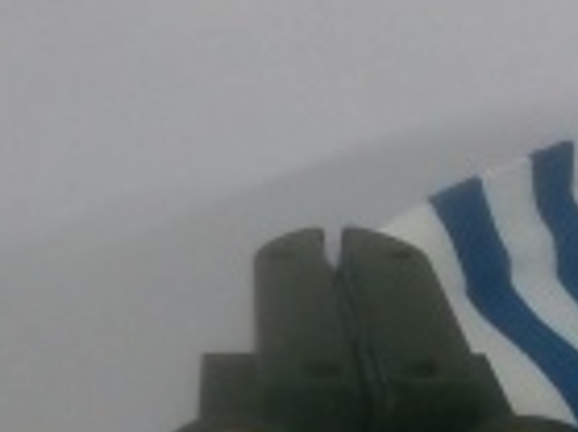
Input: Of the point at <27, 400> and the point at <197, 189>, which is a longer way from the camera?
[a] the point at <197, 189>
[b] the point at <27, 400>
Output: [a] the point at <197, 189>
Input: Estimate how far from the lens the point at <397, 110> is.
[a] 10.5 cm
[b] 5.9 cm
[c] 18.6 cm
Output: [c] 18.6 cm
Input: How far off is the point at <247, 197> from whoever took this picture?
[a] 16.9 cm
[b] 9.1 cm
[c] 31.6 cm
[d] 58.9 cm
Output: [a] 16.9 cm
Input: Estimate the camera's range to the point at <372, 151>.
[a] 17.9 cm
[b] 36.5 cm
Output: [a] 17.9 cm
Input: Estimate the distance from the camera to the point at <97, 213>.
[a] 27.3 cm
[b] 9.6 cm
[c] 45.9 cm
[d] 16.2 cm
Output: [d] 16.2 cm
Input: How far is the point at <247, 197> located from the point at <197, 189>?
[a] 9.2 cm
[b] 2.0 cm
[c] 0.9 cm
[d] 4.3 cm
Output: [c] 0.9 cm
